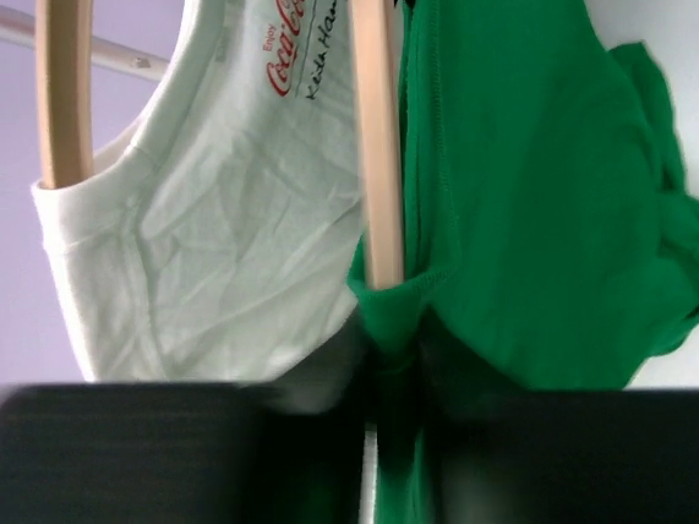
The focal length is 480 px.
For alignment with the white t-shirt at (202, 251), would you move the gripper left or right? My answer: left.
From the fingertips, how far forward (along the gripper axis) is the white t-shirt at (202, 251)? Still 6.7cm.
